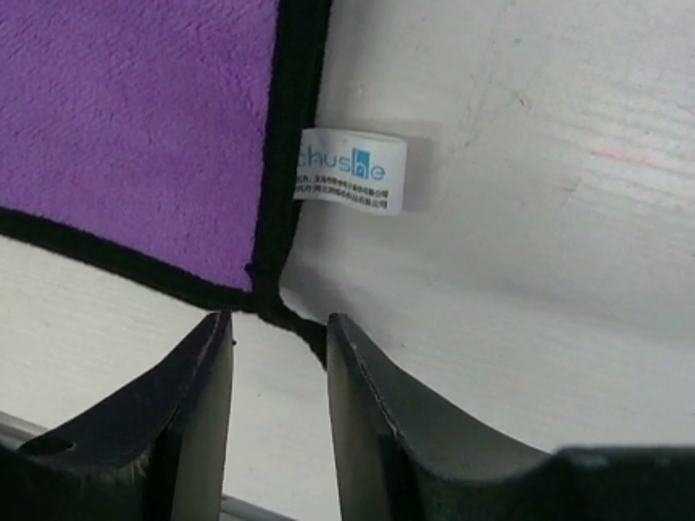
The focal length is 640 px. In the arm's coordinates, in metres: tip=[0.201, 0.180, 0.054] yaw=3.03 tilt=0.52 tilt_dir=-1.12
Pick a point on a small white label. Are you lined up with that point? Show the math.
Small white label: pixel (347, 168)
Spot straight below the gripper: (326, 246)
Error right in the image ~ 0.007 m
Error up in the image ~ 0.028 m
Image right, in the arm's axes = (cos(yaw), sin(yaw)) = (cos(3.03), sin(3.03)) = (-0.994, 0.111)
Image up, in the arm's axes = (-sin(yaw), cos(yaw)) = (-0.111, -0.994)
Move = error right * image right + error up * image up = 0.007 * (-0.994, 0.111) + 0.028 * (-0.111, -0.994) = (-0.010, -0.027) m
Target = tip + move = (0.201, 0.180) + (-0.010, -0.027) = (0.191, 0.153) m
Distance to move = sqrt((-0.010)**2 + (-0.027)**2) = 0.029 m
Lined up (within 0.02 m)? 0.029 >= 0.02, so no
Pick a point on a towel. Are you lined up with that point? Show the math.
Towel: pixel (57, 52)
Spot straight below the gripper: (326, 246)
Error right in the image ~ -0.075 m
Error up in the image ~ 0.056 m
Image right, in the arm's axes = (cos(yaw), sin(yaw)) = (cos(3.03), sin(3.03)) = (-0.994, 0.111)
Image up, in the arm's axes = (-sin(yaw), cos(yaw)) = (-0.111, -0.994)
Move = error right * image right + error up * image up = -0.075 * (-0.994, 0.111) + 0.056 * (-0.111, -0.994) = (0.068, -0.064) m
Target = tip + move = (0.201, 0.180) + (0.068, -0.064) = (0.269, 0.116) m
Distance to move = sqrt(0.068**2 + (-0.064)**2) = 0.093 m
Lined up (within 0.02 m)? 0.093 >= 0.02, so no
